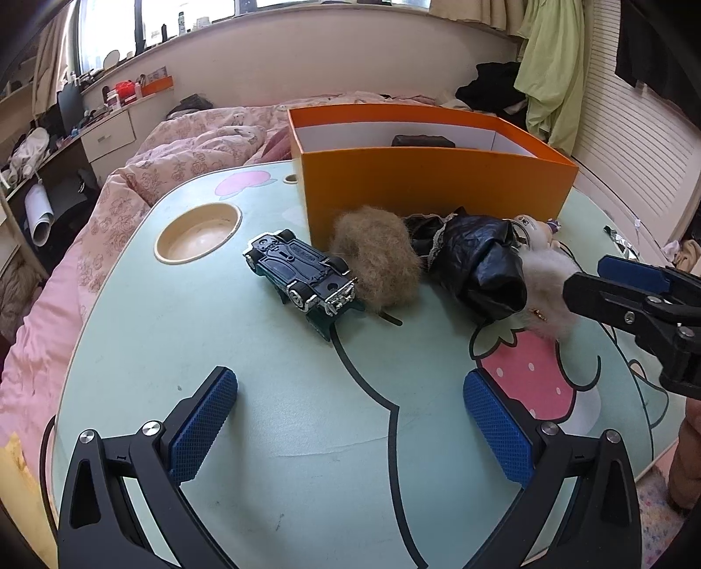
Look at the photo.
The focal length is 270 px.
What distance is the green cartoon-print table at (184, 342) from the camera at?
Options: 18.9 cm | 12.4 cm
12.4 cm
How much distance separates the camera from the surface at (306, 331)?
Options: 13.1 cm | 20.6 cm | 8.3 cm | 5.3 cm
13.1 cm
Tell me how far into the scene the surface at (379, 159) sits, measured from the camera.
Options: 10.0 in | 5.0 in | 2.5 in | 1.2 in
5.0 in
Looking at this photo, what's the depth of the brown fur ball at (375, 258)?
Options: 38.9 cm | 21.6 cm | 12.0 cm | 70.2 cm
12.0 cm
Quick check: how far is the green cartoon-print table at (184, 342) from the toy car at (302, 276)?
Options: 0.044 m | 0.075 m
0.075 m
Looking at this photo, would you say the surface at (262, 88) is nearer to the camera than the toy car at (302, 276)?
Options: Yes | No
No
